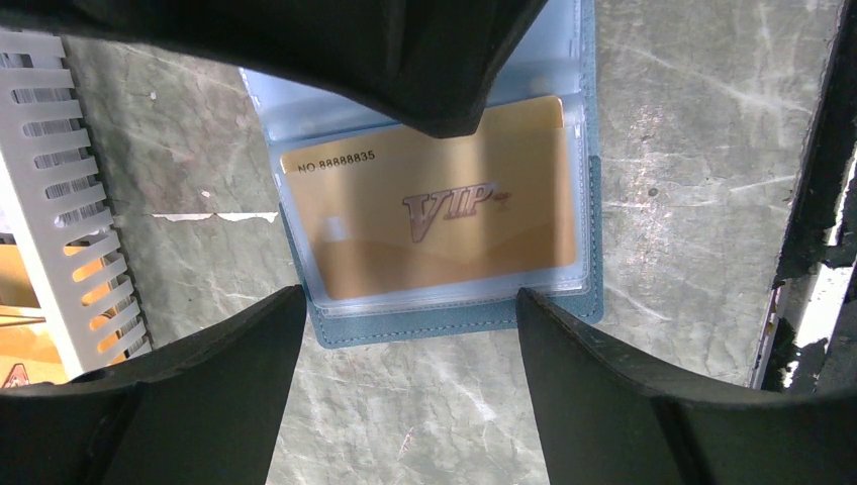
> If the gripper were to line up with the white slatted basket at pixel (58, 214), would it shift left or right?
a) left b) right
a
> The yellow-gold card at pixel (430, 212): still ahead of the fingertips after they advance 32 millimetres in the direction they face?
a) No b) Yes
a
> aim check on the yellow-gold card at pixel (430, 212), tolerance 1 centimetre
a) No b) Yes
a
